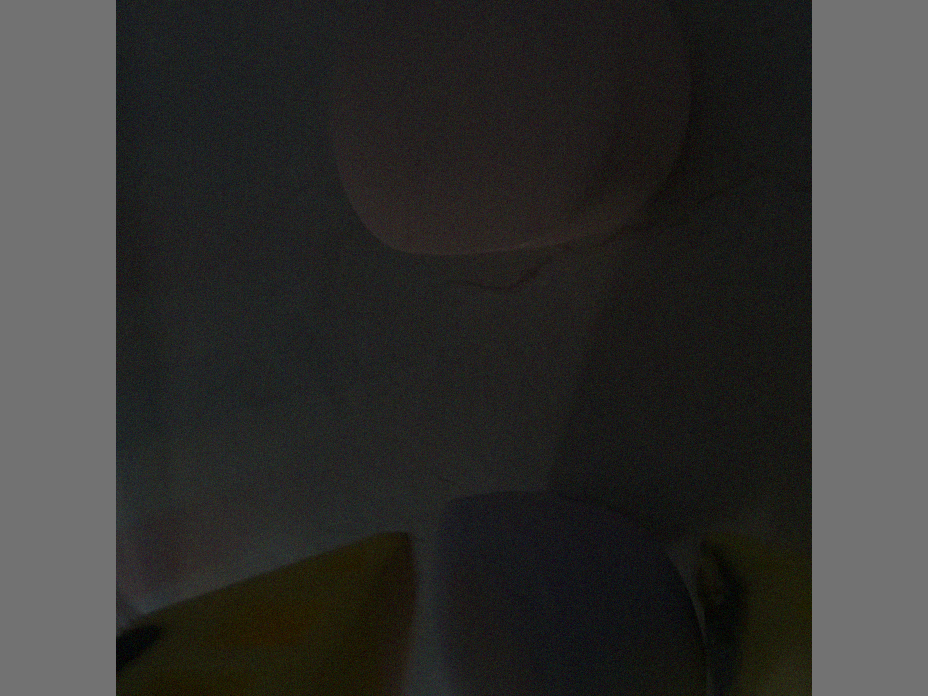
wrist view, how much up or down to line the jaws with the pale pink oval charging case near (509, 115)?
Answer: 2.6 inches up
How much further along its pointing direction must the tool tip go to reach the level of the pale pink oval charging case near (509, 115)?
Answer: approximately 0.4 inches
